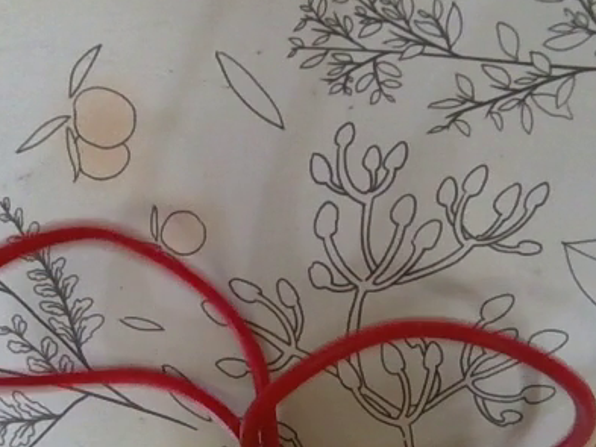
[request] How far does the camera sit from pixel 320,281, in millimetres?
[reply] around 90 millimetres
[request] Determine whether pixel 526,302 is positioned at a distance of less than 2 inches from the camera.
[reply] no
